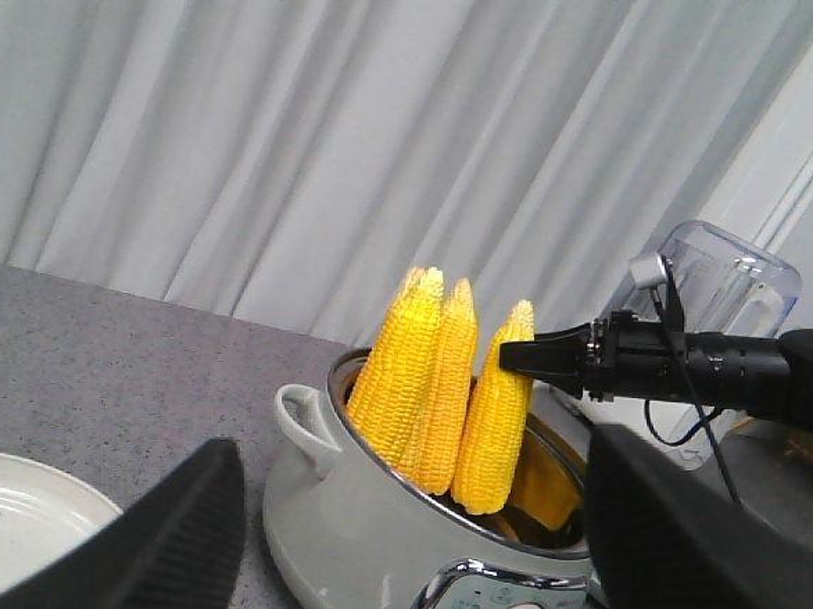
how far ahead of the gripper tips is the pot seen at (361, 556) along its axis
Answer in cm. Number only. 23.6
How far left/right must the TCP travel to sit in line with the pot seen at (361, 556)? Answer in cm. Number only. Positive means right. -2.7
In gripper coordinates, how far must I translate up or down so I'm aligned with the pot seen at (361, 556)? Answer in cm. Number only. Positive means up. -22.7
